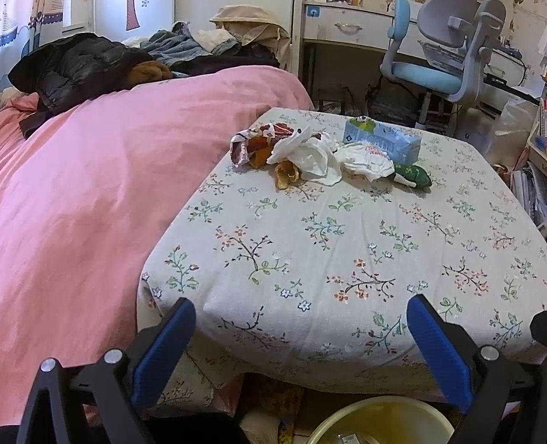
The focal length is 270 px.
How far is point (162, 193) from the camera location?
0.294 metres

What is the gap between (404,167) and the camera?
1.072 ft

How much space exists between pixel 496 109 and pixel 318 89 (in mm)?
1186

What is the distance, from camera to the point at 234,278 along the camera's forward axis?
211mm

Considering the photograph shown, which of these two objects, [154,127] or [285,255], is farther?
[154,127]

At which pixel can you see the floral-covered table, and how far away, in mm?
(327, 247), 244 mm

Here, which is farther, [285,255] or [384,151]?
[384,151]

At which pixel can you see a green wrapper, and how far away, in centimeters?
(414, 174), 31.4 centimeters

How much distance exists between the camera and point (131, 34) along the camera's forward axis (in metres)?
1.079

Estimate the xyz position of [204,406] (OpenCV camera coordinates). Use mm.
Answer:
(-92, 226, 266)

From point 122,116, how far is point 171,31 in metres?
0.935

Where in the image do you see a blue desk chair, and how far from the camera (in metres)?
(444, 64), 0.705 metres

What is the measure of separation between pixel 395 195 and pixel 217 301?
0.254 meters

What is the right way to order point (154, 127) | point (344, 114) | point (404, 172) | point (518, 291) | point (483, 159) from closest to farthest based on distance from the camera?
point (518, 291)
point (404, 172)
point (154, 127)
point (483, 159)
point (344, 114)

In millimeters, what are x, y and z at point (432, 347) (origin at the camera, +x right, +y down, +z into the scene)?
(56, 46, 76)

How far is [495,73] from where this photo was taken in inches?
33.67

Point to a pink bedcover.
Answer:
(50,204)

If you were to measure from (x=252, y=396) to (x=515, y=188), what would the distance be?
3.697 feet

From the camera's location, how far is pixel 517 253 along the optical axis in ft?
0.737

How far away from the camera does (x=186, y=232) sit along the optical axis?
0.836 feet

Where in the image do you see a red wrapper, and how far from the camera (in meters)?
[254, 138], 0.341 meters

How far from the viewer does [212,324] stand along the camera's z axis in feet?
0.659

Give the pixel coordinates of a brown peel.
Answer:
[286, 172]
